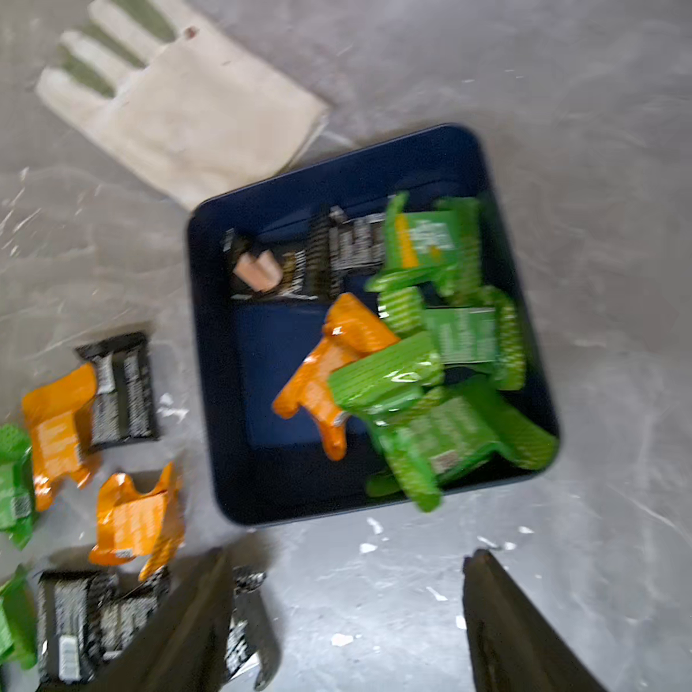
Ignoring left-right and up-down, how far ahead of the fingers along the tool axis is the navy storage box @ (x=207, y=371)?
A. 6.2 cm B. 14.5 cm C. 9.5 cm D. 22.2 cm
B.
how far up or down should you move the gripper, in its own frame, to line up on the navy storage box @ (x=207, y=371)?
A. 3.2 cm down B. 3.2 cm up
A.
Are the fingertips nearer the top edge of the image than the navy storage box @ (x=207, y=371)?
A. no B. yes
A.
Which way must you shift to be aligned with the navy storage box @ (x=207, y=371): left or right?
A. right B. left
B.
